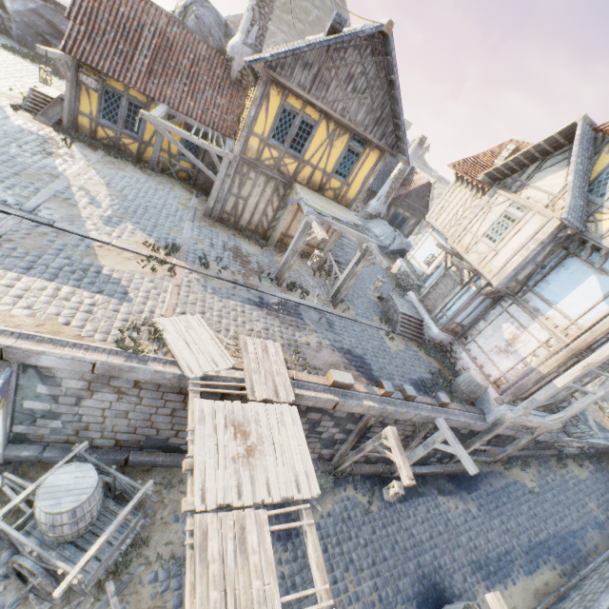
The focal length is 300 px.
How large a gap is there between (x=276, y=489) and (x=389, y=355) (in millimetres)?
7664

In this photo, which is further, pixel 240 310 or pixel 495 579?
pixel 495 579

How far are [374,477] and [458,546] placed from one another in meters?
3.54

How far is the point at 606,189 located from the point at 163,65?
17.5 metres

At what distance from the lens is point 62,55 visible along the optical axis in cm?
1110

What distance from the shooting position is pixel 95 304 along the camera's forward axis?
7.14m

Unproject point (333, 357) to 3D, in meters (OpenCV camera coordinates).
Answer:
(0.97, 1.77, 10.18)

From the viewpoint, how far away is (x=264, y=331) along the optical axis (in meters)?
9.42

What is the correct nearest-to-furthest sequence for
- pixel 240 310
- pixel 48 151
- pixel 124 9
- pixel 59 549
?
pixel 59 549 → pixel 240 310 → pixel 48 151 → pixel 124 9

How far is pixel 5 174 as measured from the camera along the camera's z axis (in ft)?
29.7

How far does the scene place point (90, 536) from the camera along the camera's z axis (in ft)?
19.6

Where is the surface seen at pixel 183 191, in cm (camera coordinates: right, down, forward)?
(-570, -529, 1430)

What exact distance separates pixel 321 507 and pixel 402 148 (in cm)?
1349

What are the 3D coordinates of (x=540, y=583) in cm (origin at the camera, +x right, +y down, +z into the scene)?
(830, 984, 1073)

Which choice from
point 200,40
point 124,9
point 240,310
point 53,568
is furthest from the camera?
point 200,40

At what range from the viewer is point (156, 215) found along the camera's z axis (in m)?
11.5

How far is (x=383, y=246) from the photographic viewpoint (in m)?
23.8

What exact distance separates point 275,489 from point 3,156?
12.8 metres

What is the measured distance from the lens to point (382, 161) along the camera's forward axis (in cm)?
1330

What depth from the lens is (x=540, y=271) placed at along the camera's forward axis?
11.9 metres

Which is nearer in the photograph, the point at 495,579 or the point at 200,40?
the point at 495,579

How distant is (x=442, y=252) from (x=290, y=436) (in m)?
15.1

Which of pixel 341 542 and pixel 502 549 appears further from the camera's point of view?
pixel 502 549
